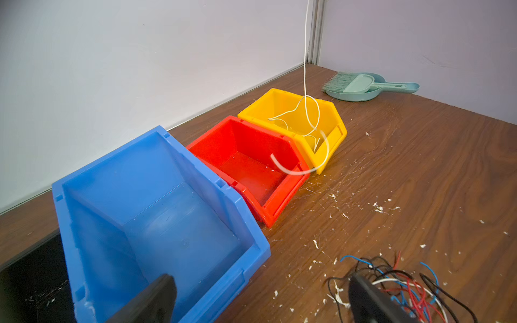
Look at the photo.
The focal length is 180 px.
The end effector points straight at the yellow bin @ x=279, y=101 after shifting 4.7 cm to the right and 4.2 cm up.
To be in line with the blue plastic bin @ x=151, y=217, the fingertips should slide 18.8 cm to the left.
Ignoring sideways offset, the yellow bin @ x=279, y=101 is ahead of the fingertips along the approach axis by 38.0 cm.
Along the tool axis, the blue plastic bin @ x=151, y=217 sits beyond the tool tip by 19.1 cm.
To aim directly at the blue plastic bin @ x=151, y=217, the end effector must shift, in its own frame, down.
